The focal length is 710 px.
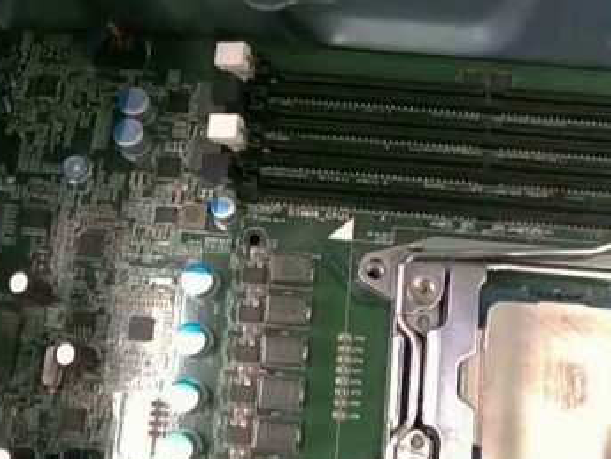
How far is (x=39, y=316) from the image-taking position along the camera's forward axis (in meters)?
0.183

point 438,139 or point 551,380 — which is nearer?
point 551,380

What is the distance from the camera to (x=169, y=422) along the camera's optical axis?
17.4cm

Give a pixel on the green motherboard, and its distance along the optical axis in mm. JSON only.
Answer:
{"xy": [305, 360], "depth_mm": 177}

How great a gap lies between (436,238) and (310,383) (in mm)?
50

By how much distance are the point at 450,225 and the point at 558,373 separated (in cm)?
4.6

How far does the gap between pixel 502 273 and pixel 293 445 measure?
68 mm

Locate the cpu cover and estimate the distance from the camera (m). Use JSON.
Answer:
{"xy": [424, 378], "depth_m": 0.171}

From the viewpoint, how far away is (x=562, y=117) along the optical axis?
0.628 ft

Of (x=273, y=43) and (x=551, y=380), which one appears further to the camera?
(x=273, y=43)

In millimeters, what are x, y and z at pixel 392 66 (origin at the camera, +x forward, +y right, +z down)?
(197, 24, -45)

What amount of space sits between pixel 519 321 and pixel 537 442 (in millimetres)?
29

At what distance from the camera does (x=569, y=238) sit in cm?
18.2

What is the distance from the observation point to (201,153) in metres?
0.192

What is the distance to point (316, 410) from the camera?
174 mm

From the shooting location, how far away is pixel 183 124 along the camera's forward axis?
194 millimetres

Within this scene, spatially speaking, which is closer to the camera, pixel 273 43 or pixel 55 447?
pixel 55 447

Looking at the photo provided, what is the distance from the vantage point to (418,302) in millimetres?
175

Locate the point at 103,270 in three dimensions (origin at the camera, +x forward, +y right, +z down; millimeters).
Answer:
(185, -52, 11)

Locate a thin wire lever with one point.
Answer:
[572, 254]
